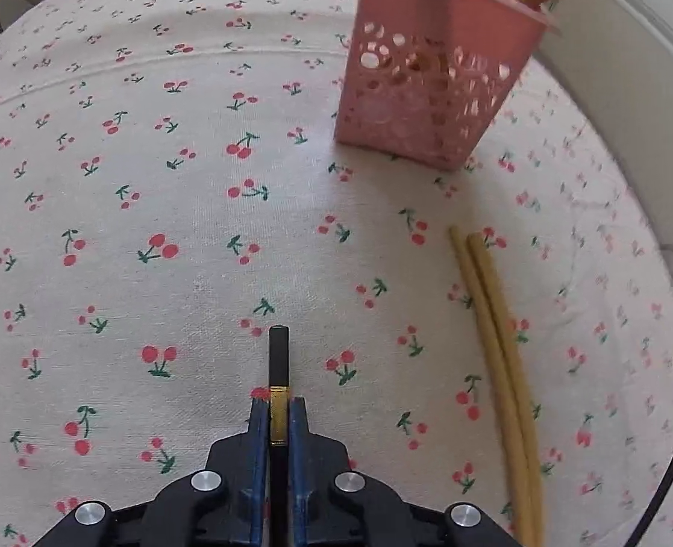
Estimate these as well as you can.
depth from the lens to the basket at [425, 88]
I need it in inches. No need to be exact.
The camera is 6 in from the basket at [425, 88].

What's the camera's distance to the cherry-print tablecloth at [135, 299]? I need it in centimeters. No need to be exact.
Around 13 cm.

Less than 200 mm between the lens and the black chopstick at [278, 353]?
Yes

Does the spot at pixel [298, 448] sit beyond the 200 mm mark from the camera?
No

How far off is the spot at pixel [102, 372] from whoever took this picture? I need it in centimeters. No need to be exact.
Looks like 11 cm.

